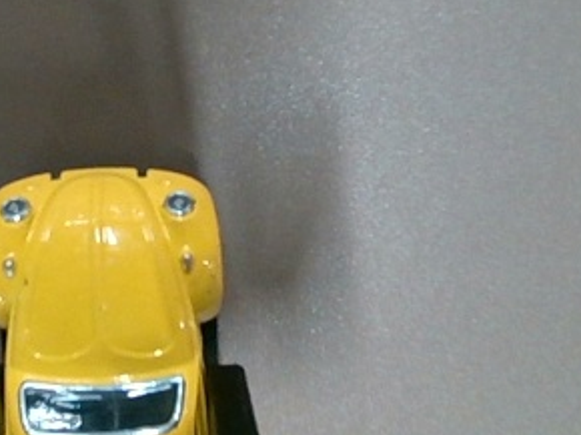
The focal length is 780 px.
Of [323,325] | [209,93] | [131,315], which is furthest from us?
[323,325]

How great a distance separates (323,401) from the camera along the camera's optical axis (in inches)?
7.13

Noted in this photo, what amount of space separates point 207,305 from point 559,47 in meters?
0.09

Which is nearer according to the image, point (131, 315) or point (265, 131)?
point (131, 315)

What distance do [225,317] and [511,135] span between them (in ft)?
0.23

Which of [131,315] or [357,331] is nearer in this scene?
[131,315]

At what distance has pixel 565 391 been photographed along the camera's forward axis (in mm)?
187

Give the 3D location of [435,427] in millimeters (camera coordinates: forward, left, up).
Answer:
(187, -31, -46)

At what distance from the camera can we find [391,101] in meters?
0.16

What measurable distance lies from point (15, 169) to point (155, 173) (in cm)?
3.2

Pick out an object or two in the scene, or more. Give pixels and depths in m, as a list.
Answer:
- car (101, 387): 0.126 m

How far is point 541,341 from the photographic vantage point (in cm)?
18.2

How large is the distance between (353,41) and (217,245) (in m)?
0.05

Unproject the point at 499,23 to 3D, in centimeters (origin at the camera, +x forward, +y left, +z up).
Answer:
(15.7, -4.1, 3.8)

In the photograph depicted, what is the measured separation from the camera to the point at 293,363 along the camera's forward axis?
17.7 cm

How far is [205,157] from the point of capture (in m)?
0.16

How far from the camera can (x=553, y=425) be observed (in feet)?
0.62

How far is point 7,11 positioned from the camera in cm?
14.2
